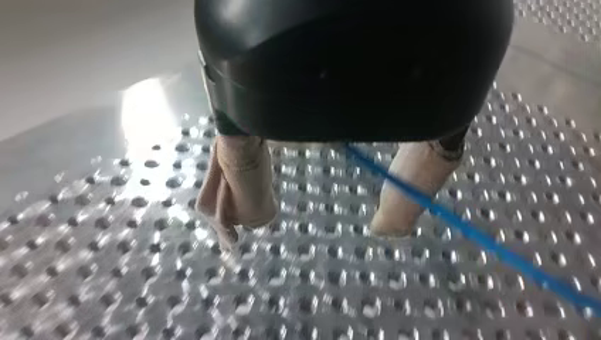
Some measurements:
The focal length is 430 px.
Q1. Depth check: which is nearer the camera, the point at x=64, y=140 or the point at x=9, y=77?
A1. the point at x=64, y=140

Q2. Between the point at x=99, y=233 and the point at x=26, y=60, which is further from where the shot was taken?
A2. the point at x=26, y=60

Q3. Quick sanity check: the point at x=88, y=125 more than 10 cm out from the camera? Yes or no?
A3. yes

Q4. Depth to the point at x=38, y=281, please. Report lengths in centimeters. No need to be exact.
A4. 19 cm

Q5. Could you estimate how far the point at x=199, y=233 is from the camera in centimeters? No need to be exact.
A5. 21 cm

